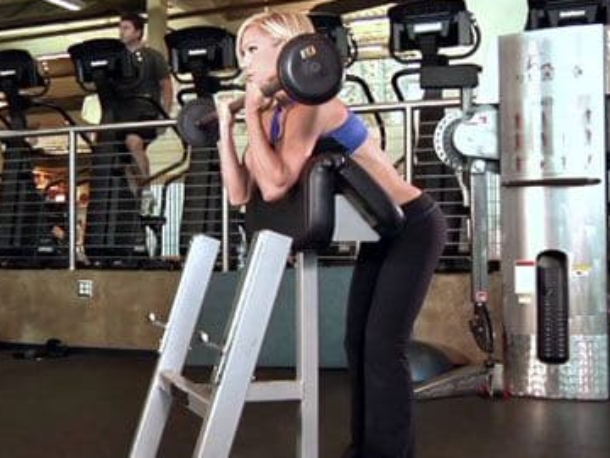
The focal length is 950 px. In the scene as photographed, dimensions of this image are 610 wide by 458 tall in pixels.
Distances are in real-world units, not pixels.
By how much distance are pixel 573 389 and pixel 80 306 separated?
3093 millimetres

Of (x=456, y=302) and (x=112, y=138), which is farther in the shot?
(x=112, y=138)

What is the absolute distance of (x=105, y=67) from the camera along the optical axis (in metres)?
5.88

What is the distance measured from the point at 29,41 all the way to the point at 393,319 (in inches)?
431

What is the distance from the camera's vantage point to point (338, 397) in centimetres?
417

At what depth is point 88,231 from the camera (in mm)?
6132

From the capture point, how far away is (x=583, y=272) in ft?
13.6

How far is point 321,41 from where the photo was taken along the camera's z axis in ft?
6.57

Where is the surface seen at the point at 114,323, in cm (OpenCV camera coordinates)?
(-117, 58, 575)

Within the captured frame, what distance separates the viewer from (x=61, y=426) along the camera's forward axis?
11.2 feet

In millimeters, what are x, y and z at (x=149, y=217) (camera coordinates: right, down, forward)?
(-973, -70, 5909)

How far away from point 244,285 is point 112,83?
13.8ft

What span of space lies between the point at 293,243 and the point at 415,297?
1.12 ft

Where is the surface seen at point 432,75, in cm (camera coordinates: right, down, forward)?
(57, -69, 431)

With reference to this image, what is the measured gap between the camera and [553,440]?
3218 millimetres

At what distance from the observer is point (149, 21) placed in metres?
10.9

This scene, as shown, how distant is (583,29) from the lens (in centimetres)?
411

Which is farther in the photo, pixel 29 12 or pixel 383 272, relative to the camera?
pixel 29 12

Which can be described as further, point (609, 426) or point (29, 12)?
point (29, 12)

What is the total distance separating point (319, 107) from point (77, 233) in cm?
412

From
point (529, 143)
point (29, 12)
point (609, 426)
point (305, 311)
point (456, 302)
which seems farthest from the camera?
point (29, 12)

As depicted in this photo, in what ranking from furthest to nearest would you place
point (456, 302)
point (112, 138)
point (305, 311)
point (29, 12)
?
point (29, 12), point (112, 138), point (456, 302), point (305, 311)

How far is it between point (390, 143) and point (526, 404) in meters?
3.22
